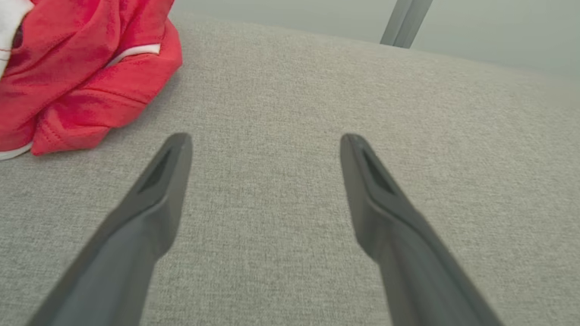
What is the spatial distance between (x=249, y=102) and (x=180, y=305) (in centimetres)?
16.3

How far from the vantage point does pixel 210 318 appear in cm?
17.6

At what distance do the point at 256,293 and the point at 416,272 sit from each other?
131 millimetres

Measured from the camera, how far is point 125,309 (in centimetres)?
6.6

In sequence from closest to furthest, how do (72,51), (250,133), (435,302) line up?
(435,302)
(72,51)
(250,133)

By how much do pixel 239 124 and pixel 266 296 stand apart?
12.4cm

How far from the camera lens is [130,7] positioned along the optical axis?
24.5 cm

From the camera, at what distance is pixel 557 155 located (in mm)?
336

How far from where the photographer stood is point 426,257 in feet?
0.24

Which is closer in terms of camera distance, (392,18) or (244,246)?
(244,246)

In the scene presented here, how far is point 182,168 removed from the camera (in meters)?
0.09

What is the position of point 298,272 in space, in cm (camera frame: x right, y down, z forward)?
(0.4, 5.7, 20.2)

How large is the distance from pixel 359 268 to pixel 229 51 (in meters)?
0.23

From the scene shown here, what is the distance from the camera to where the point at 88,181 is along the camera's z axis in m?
0.21

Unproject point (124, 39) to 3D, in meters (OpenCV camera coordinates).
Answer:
(-0.115, -0.086, 0.241)

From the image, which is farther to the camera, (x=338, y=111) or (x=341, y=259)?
(x=338, y=111)

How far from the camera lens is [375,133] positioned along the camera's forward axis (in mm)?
296

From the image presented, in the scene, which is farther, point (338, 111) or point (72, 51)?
point (338, 111)

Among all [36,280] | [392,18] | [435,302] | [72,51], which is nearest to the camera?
[435,302]

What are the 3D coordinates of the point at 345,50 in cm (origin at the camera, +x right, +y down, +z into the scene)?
(6.3, -12.8, 41.5)

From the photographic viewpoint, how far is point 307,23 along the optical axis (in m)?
0.73

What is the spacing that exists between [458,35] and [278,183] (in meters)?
0.72

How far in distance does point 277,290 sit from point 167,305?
54 millimetres
